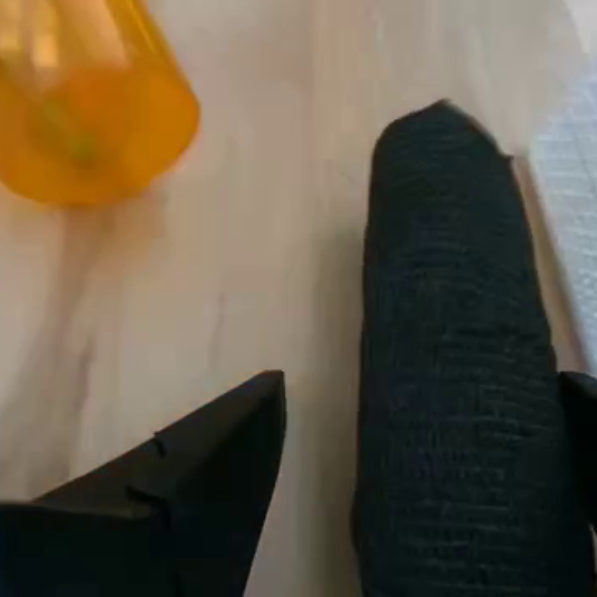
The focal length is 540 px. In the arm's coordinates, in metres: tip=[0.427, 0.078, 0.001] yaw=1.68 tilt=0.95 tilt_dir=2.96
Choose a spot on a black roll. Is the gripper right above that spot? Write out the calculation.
Black roll: pixel (453, 332)
Going straight down, the gripper lands at: (415, 392)
Gap right in the image ≈ -0.005 m (as if seen from straight overhead; perspective puts the point's pixel right of the landing spot)
Gap up in the image ≈ 0.002 m
Image right, in the arm's axes = (cos(yaw), sin(yaw)) = (cos(1.68), sin(1.68)) = (-0.109, 0.994)
Image up, in the arm's axes = (-sin(yaw), cos(yaw)) = (-0.994, -0.109)
Move = gap right * image right + gap up * image up = -0.005 * (-0.109, 0.994) + 0.002 * (-0.994, -0.109) = (-0.001, -0.005) m
New position = tip + move = (0.427, 0.078) + (-0.001, -0.005) = (0.426, 0.073) m
Distance to move = sqrt((-0.001)^2 + (-0.005)^2) = 0.005 m
Lined up (within 0.02 m)? 0.005 < 0.02, so yes
